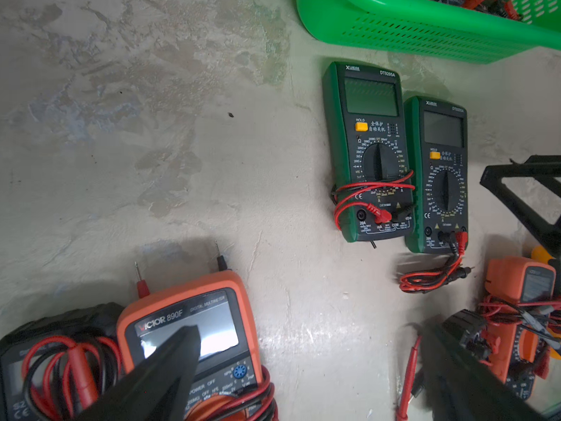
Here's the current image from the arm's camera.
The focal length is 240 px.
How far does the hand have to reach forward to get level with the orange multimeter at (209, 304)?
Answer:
5.4cm
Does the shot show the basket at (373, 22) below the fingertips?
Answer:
Nope
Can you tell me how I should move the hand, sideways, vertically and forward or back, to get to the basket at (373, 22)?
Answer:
Right 5.3cm, up 12.9cm and forward 19.3cm
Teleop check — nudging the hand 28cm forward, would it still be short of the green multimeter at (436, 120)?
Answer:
Nope
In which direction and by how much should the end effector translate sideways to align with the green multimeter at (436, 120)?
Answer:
Right 14.0cm
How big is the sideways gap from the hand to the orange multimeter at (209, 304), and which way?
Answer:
Left 7.2cm
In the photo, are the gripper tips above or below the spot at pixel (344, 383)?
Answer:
Above
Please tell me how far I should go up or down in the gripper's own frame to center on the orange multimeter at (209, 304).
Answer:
Down 4.2cm
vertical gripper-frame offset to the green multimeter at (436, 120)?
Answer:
Up 4.7cm
